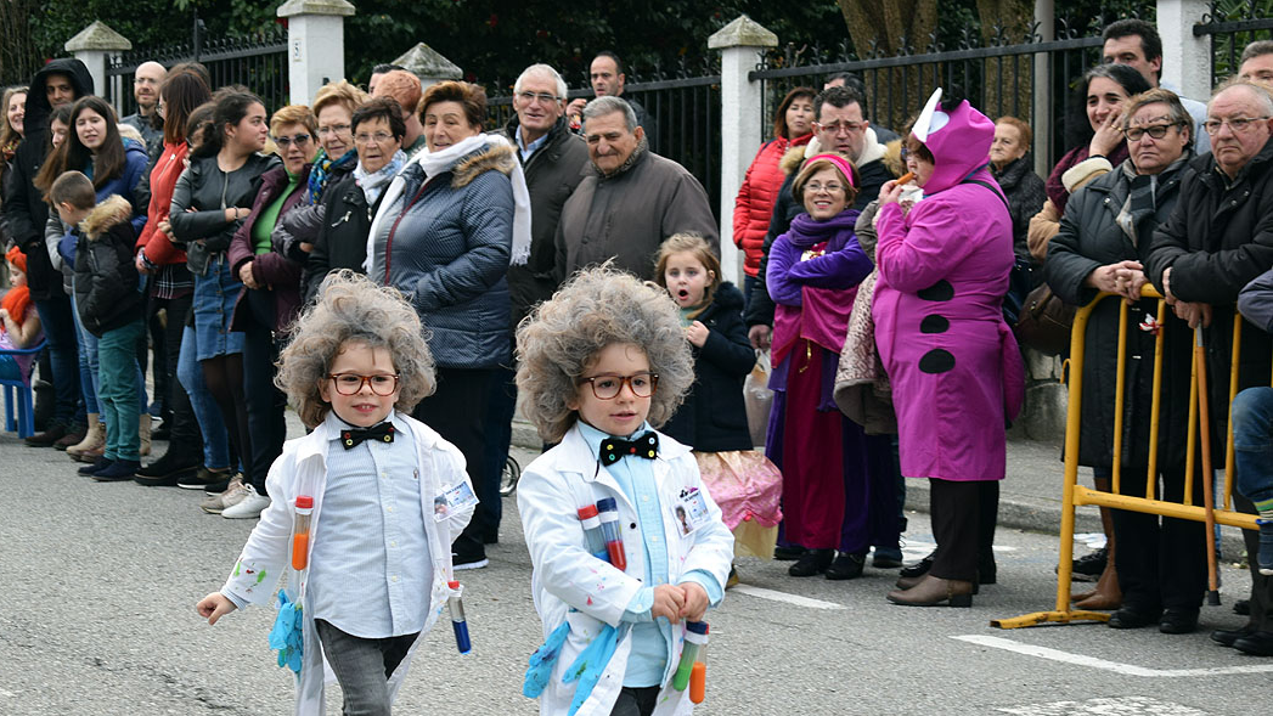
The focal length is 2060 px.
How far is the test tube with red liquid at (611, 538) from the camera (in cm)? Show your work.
Edges: (605, 498), (621, 570)
Physical size: about 15.7 cm
Size in the image = sqrt((621 - 605)^2 + (570 - 498)^2) = 74 px
Distance from the camera = focal length * physical size / size in the image = 2060 * 15.7 / 74 = 437.1 cm
